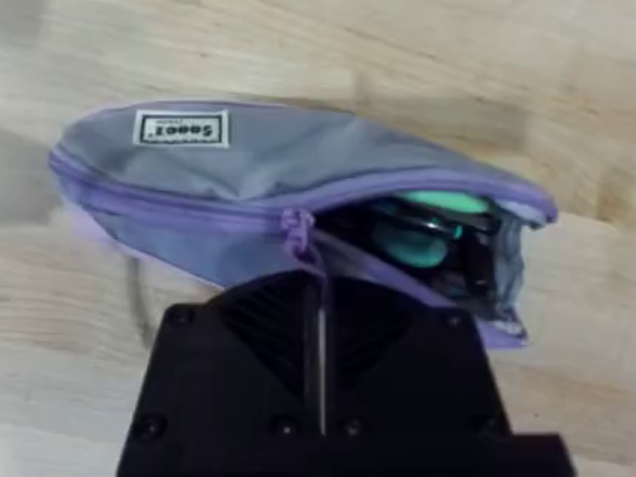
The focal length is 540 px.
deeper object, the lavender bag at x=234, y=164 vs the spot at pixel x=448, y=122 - the spot at pixel x=448, y=122
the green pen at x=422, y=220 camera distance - 23cm
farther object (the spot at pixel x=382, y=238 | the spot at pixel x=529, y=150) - the spot at pixel x=529, y=150
